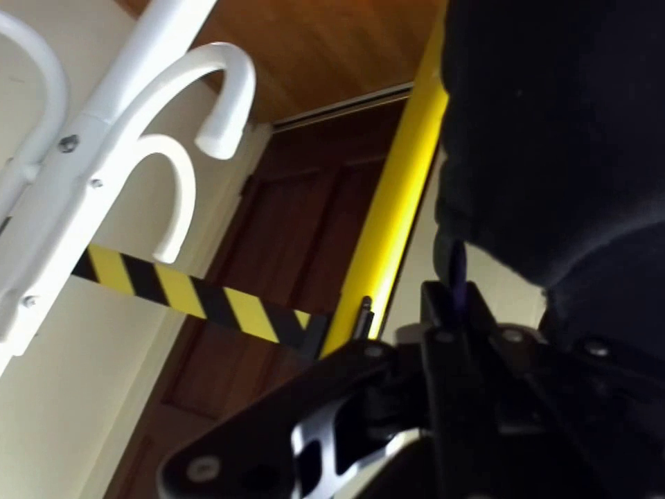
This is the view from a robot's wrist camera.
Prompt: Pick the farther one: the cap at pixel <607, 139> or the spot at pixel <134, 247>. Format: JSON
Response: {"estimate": "spot at pixel <134, 247>"}

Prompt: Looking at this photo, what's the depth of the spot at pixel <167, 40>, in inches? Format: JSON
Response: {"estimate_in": 15.4}

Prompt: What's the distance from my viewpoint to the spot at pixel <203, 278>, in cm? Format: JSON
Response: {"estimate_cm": 198.7}

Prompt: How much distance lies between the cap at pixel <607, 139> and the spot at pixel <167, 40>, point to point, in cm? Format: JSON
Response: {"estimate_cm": 36.3}

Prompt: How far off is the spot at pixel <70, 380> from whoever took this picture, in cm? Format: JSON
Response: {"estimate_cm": 170.6}

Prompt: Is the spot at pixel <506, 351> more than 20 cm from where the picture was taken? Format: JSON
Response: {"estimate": false}

